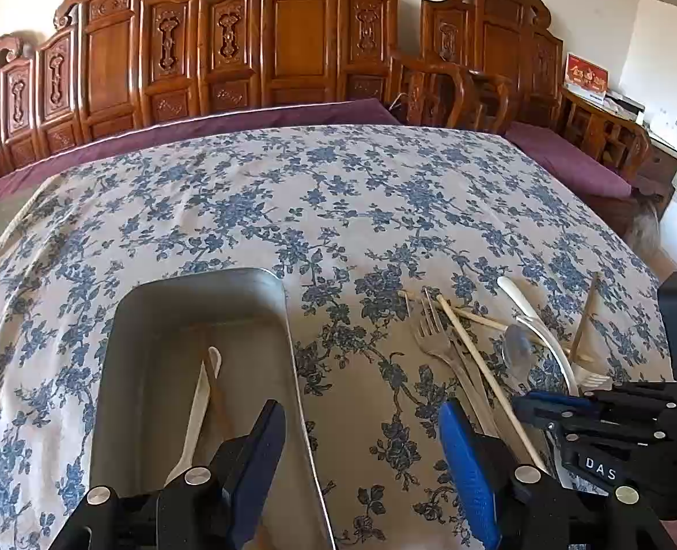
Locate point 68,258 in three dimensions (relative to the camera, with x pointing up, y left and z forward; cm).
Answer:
(3.1, 32.4, 33.5)

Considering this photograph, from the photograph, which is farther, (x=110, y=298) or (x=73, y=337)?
(x=110, y=298)

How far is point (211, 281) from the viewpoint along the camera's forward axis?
9.59 inches

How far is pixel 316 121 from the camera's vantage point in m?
0.992

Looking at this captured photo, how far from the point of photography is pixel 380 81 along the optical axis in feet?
3.829

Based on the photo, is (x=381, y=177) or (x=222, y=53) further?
(x=222, y=53)

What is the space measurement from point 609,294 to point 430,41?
1.215 meters

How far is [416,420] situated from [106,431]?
0.197m

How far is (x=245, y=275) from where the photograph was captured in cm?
24.4

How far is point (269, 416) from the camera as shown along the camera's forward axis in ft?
0.342

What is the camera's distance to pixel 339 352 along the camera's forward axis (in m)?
0.257

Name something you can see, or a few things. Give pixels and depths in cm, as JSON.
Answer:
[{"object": "metal tray", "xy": [163, 353], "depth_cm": 24.4}, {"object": "blue floral cloth", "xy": [365, 203], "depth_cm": 42.1}, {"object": "brown chopstick", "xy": [220, 410], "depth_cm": 21.5}, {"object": "white spoon", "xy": [195, 422], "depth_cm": 19.7}]

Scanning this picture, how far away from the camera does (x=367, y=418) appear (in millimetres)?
217

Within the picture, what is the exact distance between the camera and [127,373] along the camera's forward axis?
0.659 ft

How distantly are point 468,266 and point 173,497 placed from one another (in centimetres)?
33.2

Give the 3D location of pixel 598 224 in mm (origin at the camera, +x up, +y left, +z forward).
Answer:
(95, -410, 452)

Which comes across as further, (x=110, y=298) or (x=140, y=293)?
(x=110, y=298)

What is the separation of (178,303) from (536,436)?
279 mm
